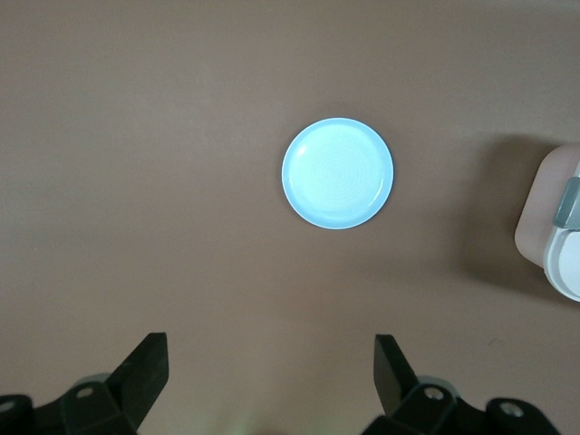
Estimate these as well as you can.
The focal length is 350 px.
is the light blue plate thinner than 10 centimeters across
(Y/N)
Answer: N
